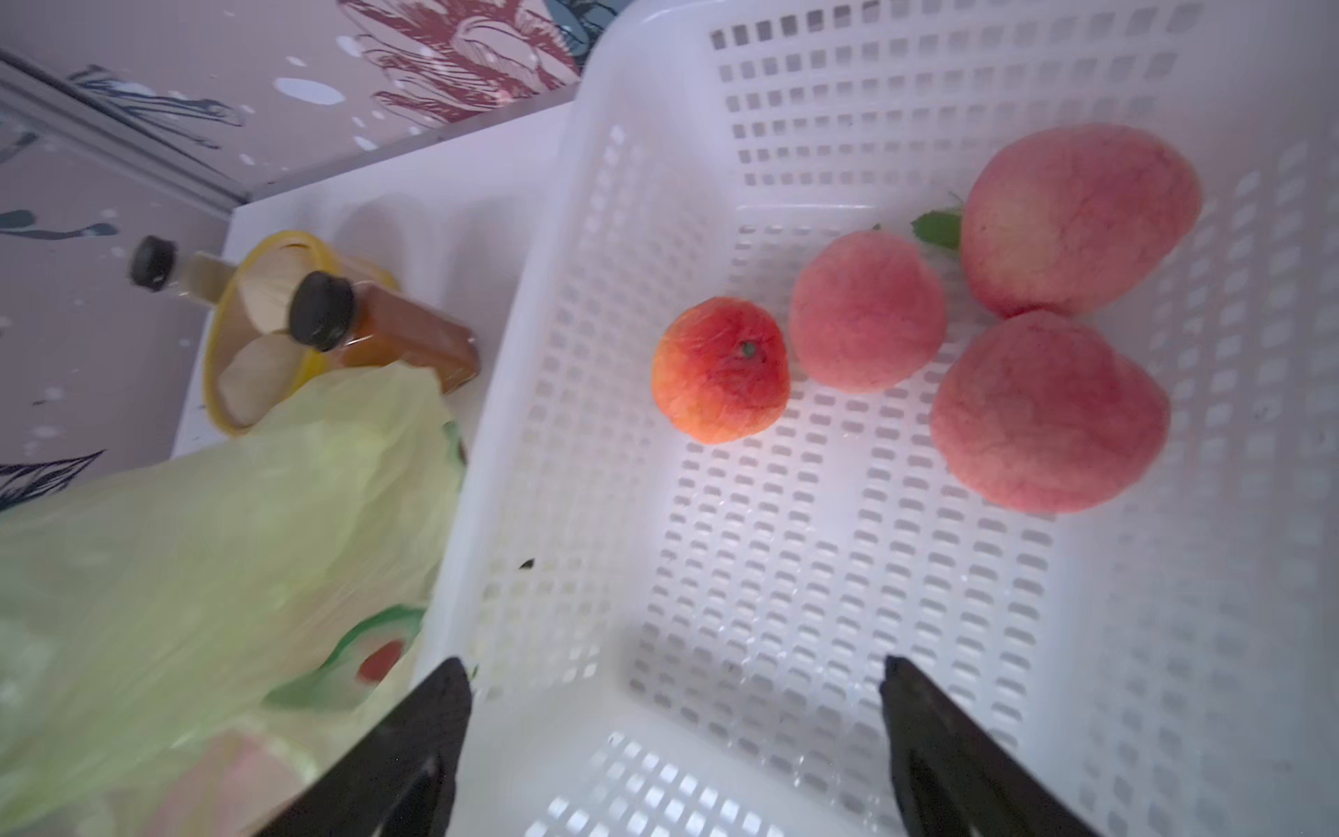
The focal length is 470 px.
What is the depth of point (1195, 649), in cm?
13.9
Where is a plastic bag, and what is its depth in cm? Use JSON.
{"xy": [197, 579], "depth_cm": 14.0}
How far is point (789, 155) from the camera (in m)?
0.244
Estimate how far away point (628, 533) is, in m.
0.258
